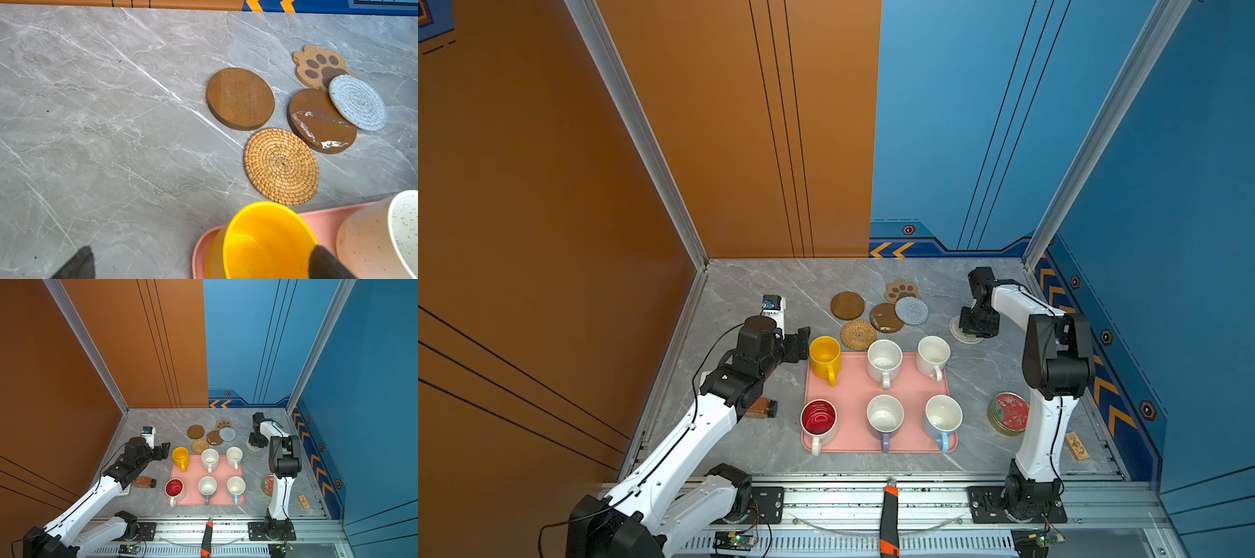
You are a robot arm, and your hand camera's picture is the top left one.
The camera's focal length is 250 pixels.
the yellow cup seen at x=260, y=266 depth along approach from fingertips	0.11 m.
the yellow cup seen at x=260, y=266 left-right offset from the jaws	0.06 m right.
